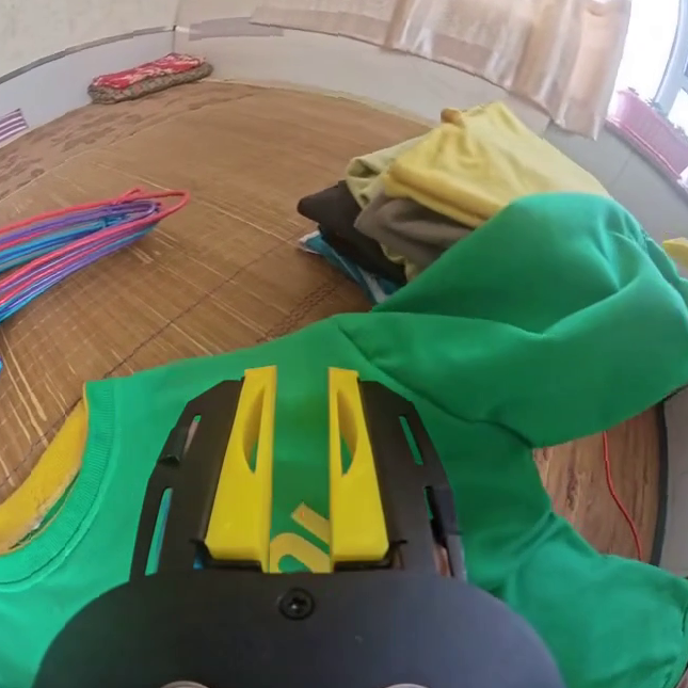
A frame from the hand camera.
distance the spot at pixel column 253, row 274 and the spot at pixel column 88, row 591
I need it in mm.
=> About 329 mm.
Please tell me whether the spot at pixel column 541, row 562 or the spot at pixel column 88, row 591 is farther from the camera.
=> The spot at pixel column 541, row 562.
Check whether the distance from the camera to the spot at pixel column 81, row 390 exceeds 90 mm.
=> Yes.
